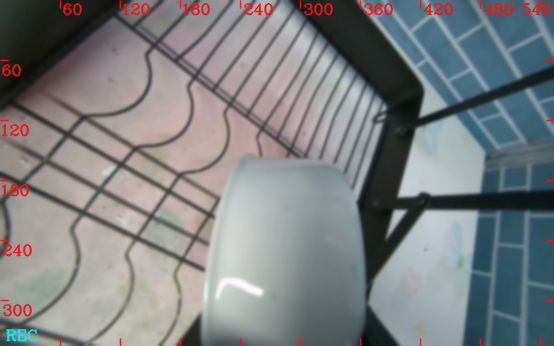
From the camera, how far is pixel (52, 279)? 5in or so.
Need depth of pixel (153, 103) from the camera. The depth is 7in.
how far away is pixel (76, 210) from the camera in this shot I'd estimate 5in.
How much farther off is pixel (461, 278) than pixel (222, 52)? Depth difference is 6in.
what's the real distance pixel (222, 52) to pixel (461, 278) Straight line: 20in.
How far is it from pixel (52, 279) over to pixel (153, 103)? roughly 6in
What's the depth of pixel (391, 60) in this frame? 9in or so.
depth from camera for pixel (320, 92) Somewhere near 10in.
